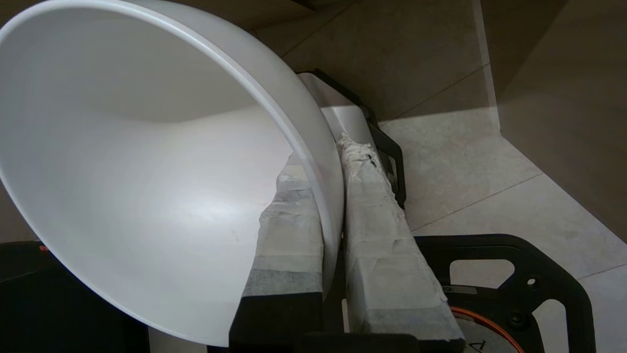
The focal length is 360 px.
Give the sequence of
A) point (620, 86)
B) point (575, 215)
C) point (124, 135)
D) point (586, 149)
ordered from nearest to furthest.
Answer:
point (124, 135) < point (620, 86) < point (586, 149) < point (575, 215)

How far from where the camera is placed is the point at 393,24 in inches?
37.66

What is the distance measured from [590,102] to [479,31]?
0.486 metres

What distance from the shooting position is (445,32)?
93.7 cm

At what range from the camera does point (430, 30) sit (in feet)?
3.097

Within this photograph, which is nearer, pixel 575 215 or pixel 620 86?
pixel 620 86

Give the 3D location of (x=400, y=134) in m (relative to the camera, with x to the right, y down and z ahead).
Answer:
(0.249, -0.121, 1.040)

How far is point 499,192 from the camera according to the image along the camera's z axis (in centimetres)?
102.5

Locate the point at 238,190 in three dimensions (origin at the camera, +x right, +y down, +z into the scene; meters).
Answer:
(-0.044, 0.008, 0.210)

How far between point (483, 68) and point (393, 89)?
23.0cm

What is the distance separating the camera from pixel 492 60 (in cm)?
89.2

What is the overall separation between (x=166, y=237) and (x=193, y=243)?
0.017m

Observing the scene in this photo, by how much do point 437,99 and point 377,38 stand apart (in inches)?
9.18

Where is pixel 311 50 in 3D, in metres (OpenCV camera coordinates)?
(-0.006, -0.359, 1.021)

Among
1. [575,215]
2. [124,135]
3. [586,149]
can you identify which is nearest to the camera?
[124,135]

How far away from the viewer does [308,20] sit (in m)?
0.993

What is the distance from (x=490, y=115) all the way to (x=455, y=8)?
0.960 feet

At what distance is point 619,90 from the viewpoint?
1.439 ft

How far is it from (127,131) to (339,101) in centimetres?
66.2

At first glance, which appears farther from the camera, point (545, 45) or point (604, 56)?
point (545, 45)

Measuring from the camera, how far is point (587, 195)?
1.964 feet

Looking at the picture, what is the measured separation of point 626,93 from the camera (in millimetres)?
429

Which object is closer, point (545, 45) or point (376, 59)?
point (545, 45)
